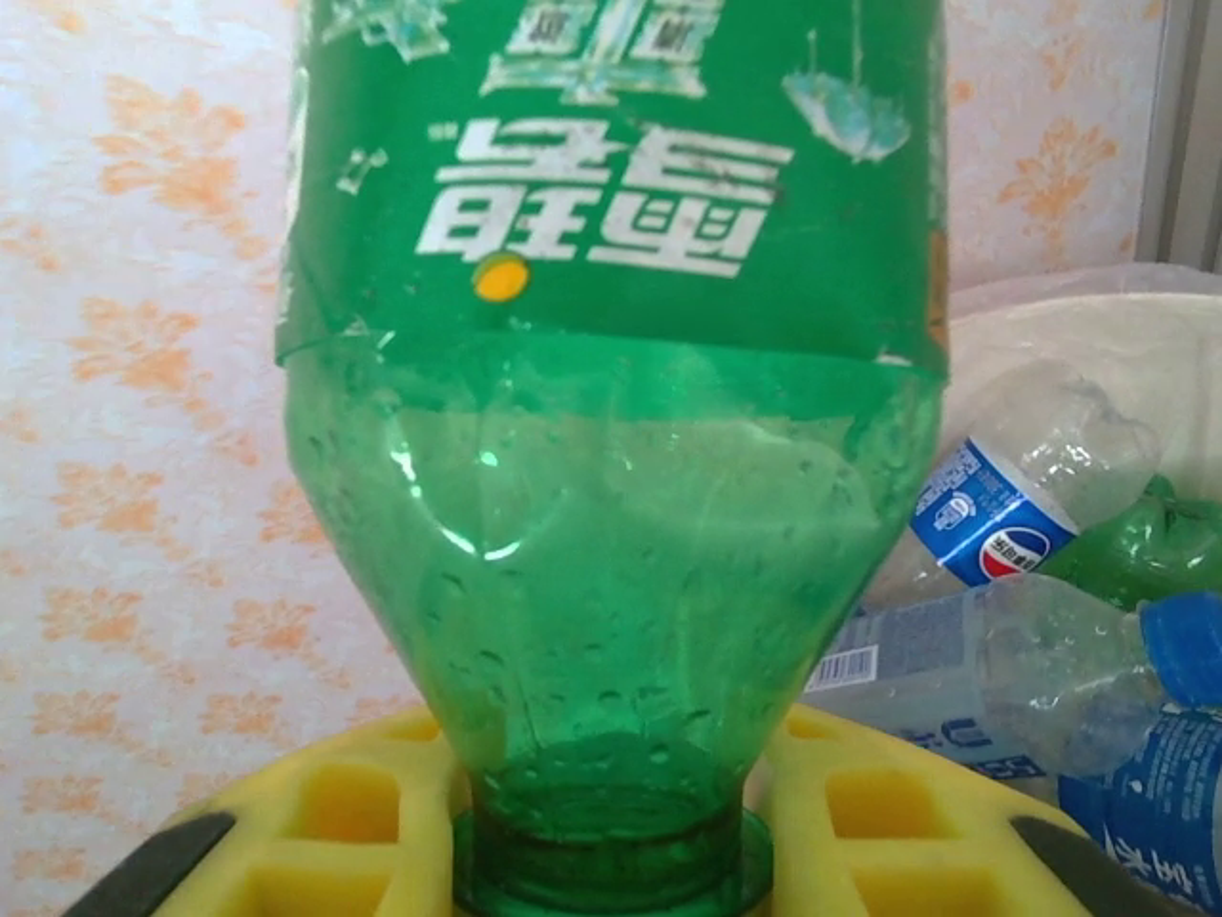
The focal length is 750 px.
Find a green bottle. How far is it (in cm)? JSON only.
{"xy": [613, 329], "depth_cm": 5.7}
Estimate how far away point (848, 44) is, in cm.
6.0
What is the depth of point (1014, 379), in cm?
28.8
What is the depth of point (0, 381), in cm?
32.5
